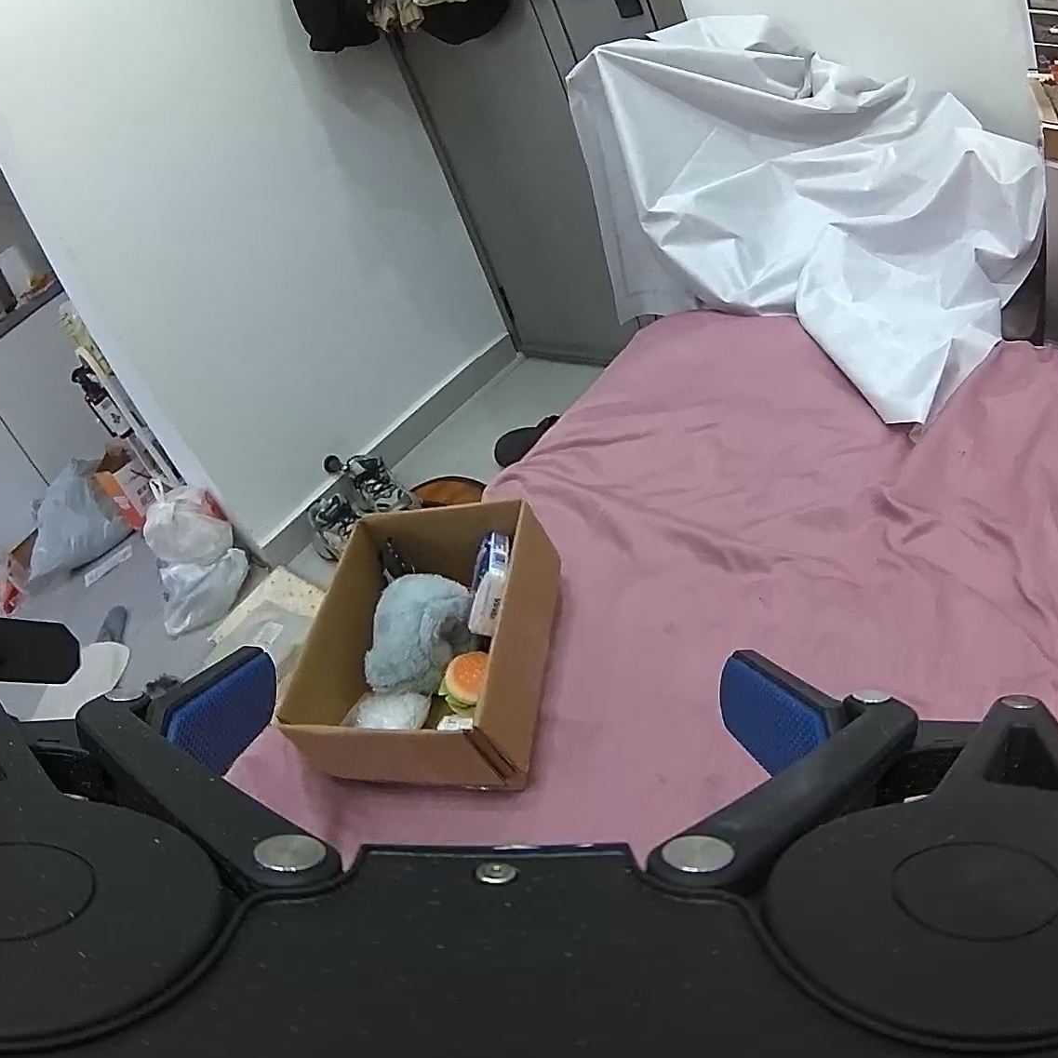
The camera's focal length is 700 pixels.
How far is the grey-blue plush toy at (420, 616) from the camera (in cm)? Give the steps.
True size ≈ 9.0 cm
Edges: (418, 692), (422, 574)
Size in pixels = sqrt((422 - 418)^2 + (692 - 574)^2) = 118 px
Depth = focal length * true size / size in pixels = 700 * 9.0 / 118 = 53.4 cm
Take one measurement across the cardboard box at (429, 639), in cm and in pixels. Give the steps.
True size ≈ 17.9 cm
Edges: (315, 620), (546, 659)
Size in pixels = sqrt((546 - 315)^2 + (659 - 620)^2) = 234 px
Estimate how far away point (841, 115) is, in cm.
79.2
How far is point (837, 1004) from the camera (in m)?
0.035
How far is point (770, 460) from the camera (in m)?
0.593
